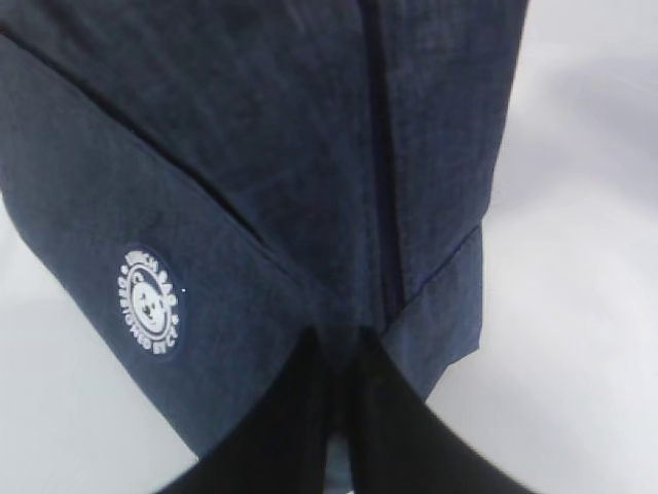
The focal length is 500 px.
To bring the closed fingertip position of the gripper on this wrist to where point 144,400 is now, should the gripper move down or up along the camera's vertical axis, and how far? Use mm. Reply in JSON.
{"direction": "down", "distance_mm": 40}

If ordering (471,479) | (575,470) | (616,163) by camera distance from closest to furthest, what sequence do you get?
(471,479)
(575,470)
(616,163)

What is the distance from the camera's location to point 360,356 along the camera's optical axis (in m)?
0.102

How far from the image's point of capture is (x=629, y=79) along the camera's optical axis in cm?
36.2

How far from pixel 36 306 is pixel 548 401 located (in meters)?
0.246

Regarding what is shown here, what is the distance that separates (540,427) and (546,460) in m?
0.013

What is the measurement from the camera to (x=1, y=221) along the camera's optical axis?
28.9 cm

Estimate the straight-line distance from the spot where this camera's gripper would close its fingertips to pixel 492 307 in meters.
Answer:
0.149

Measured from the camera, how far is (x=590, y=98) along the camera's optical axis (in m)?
0.349

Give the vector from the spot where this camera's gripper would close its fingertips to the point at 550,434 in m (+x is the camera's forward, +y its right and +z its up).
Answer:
(0.091, 0.089, -0.049)

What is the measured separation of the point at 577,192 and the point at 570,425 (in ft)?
0.445

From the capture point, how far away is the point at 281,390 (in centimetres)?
8.9

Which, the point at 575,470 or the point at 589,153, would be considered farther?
the point at 589,153

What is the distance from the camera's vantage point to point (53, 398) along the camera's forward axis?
0.227m

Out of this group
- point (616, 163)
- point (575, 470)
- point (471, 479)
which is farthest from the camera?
point (616, 163)

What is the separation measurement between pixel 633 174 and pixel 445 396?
18.5 centimetres

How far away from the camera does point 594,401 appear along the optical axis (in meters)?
0.219

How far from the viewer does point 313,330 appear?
0.116 meters

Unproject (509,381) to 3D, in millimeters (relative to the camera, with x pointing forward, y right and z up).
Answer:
(225, 80, -67)

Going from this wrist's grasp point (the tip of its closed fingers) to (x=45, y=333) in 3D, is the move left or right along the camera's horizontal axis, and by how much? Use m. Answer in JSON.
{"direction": "left", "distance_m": 0.139}

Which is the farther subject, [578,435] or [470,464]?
[578,435]

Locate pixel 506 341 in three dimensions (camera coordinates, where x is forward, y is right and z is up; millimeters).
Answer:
(236, 82, -52)

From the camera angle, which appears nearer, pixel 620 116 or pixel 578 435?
pixel 578 435

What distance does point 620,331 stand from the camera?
0.239m

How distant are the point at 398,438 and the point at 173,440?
6.67 inches

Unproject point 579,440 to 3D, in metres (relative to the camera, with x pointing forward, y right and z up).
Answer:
(0.210, 0.103, -0.086)

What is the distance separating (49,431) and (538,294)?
23.2 centimetres
